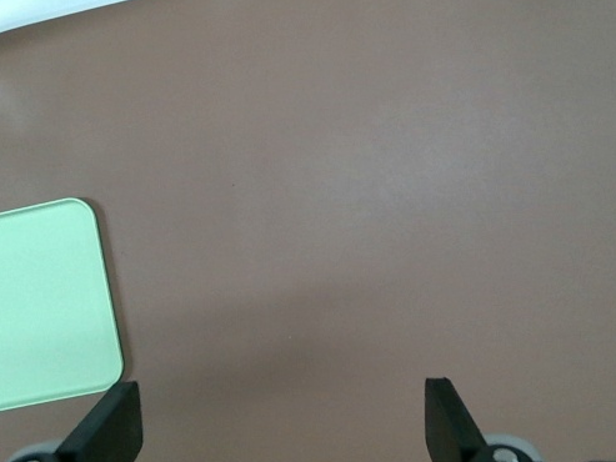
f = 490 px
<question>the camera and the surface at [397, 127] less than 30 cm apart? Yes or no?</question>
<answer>No</answer>
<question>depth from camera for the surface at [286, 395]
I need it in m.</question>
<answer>Maybe 0.654 m.</answer>
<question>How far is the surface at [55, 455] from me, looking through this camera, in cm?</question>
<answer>It's 11.7 cm away.</answer>
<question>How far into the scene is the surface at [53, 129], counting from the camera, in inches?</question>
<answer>The surface at [53, 129] sits about 26.5 in away.</answer>
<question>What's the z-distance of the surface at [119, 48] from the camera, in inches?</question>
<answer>I'd estimate 26.0 in.</answer>
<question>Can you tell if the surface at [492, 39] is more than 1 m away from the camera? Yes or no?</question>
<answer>No</answer>
